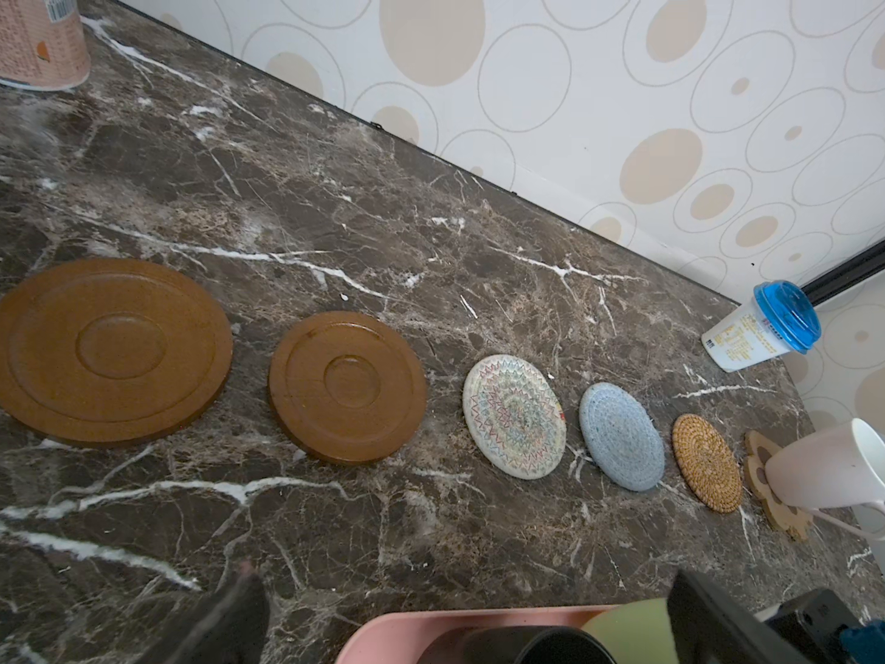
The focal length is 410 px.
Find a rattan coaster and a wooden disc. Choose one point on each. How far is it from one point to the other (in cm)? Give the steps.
Rattan coaster: pixel (702, 454), depth ≈ 46.4 cm
Wooden disc: pixel (107, 338), depth ≈ 22.9 cm
Difference in the image plane ≈ 48.2 cm
Depth difference = 46.4 − 22.9 = 23.5 cm
Total distance = √(difference in the image plane² + depth difference²) = √(48.2² + 23.5²) = 53.6 cm
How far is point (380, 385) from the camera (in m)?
0.299
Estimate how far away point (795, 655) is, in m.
0.068
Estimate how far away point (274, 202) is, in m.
0.336
